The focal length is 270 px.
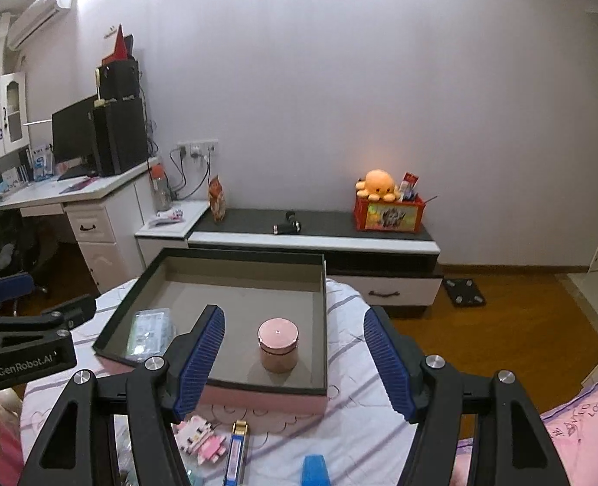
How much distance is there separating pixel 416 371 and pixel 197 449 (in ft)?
0.78

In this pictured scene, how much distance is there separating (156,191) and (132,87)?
59.5 cm

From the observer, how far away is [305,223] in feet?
4.28

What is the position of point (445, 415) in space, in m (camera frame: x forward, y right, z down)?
(0.053, 0.040, 0.046)

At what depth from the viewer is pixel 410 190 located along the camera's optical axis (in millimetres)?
1285

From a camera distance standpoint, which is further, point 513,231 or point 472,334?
point 513,231

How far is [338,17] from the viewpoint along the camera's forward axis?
3.036 feet

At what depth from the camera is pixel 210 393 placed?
0.23m

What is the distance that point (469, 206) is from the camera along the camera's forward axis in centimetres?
136.9

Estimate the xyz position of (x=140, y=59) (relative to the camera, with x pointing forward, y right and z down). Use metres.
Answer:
(1.024, -0.868, -1.019)

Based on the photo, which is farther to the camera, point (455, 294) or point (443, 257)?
point (443, 257)

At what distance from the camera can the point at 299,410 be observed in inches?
9.43

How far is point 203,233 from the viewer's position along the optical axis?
1.21 meters

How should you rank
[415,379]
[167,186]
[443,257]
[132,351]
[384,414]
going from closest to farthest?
[415,379] → [384,414] → [132,351] → [167,186] → [443,257]

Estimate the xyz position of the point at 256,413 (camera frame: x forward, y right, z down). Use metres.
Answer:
(0.245, -0.044, 0.185)

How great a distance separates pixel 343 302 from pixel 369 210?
2.877 ft

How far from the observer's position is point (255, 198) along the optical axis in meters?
1.43

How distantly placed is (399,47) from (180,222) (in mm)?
1394

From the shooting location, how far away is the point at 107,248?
101.7cm

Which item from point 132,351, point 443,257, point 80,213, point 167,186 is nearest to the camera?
point 132,351

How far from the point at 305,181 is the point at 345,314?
1.08m

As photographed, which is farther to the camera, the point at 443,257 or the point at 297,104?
the point at 443,257

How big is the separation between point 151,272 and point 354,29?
131.1cm
